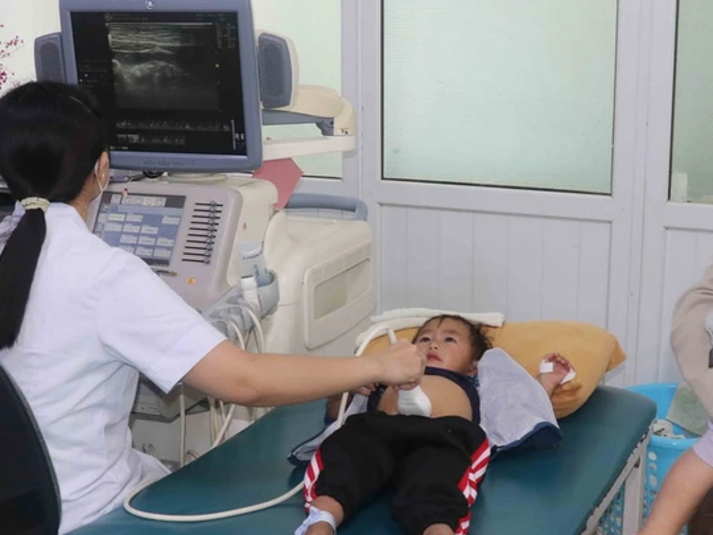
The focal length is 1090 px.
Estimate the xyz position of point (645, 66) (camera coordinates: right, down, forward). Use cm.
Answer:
(84, -58, 315)

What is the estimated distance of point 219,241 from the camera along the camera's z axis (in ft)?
7.37

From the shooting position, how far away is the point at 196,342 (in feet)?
5.55

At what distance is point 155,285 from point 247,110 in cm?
65

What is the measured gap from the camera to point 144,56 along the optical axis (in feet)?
7.57

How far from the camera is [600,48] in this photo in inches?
128

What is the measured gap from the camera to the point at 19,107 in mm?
1784

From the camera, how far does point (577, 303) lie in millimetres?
3367

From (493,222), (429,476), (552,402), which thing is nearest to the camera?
(429,476)

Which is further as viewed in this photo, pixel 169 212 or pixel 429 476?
pixel 169 212

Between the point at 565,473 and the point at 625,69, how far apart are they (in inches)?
64.8

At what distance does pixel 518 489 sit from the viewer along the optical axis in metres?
1.83

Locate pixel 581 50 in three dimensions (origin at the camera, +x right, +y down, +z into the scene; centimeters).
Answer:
(68, -65, 329)

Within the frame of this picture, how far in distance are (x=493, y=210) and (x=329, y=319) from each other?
112 centimetres

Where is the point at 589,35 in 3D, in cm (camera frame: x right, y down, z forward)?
(70, -70, 326)

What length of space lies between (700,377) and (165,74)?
141 centimetres

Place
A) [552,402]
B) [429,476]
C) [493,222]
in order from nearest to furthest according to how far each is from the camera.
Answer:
1. [429,476]
2. [552,402]
3. [493,222]

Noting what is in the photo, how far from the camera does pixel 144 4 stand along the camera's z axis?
226 cm

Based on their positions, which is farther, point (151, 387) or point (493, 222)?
point (493, 222)

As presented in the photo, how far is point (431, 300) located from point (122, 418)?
1.85 metres

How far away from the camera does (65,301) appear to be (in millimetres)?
1701

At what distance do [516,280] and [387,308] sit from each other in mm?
475

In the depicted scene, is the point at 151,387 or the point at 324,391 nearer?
the point at 324,391
